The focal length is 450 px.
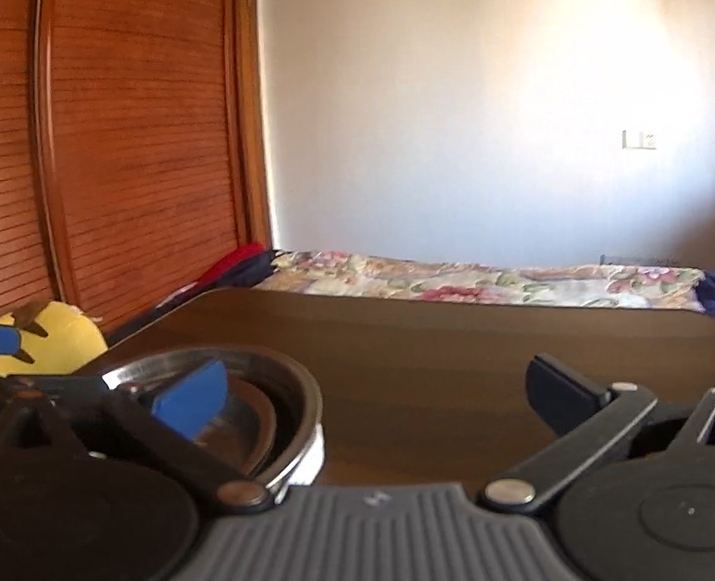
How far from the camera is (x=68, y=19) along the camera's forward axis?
0.734m

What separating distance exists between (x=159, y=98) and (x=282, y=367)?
1.071 meters

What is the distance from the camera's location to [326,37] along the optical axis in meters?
2.098

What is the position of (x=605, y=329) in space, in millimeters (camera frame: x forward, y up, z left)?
(428, -45, -258)

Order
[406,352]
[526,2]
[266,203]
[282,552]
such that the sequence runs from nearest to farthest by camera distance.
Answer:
[282,552] < [406,352] < [526,2] < [266,203]

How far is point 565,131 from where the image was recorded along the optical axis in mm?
1836

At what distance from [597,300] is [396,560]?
4.211ft

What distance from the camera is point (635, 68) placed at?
5.258ft

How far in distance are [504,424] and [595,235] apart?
1.939 metres

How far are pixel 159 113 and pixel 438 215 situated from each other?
1.469m

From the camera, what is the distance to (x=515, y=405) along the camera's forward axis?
13.21 inches

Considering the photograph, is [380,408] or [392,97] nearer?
[380,408]

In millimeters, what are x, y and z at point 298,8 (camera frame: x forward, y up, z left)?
(2096, 1495, 332)

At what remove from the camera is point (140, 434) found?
2.76 inches

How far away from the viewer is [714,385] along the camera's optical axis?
0.299 m

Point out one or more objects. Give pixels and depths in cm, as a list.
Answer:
- nested bowls (266, 416): 24.2 cm

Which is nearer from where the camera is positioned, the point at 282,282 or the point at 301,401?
the point at 301,401

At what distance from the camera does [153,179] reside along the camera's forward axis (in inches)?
43.00
